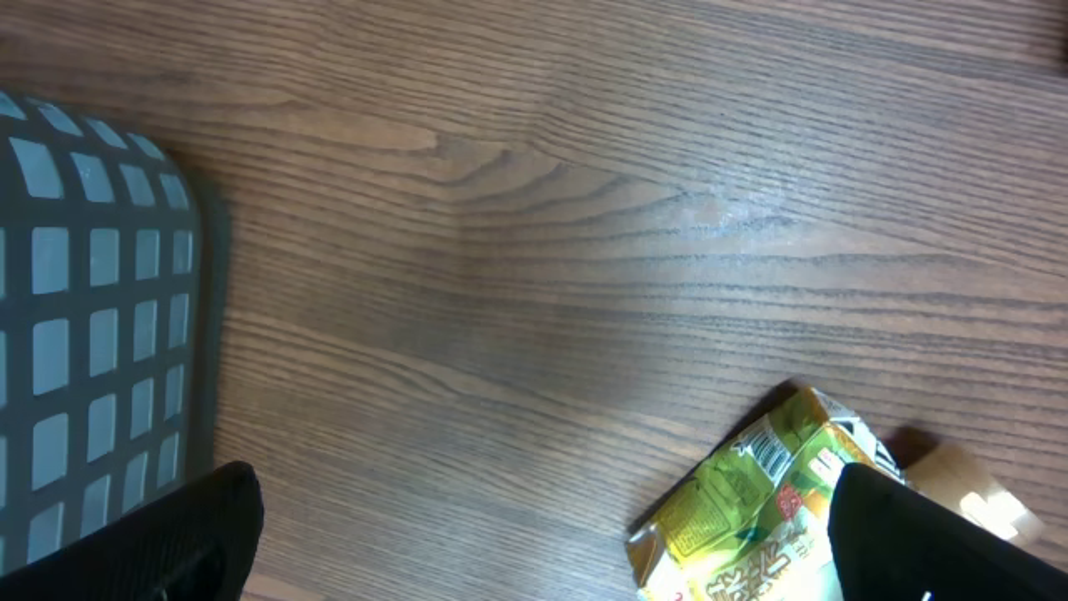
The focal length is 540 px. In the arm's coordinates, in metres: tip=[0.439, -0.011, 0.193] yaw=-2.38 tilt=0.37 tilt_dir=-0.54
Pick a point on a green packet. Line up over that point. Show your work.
Green packet: pixel (731, 543)
Where the gripper would land: (572, 327)
Gap right in the image ≈ 0.079 m
Gap up in the image ≈ -0.096 m
Image right, in the arm's axes = (cos(yaw), sin(yaw)) = (cos(-2.38), sin(-2.38)) = (-0.724, -0.690)
Image up, in the arm's axes = (-sin(yaw), cos(yaw)) = (0.690, -0.724)
Move = gap right × image right + gap up × image up = 0.079 × (-0.724, -0.690) + (-0.096) × (0.690, -0.724) = (-0.123, 0.015) m
New position = tip + move = (0.439, -0.011) + (-0.123, 0.015) = (0.316, 0.004) m
Length of the move = √((-0.123)² + 0.015²) = 0.124 m
Lined up already (within 0.02 m)? 0.124 ≥ 0.02, so no
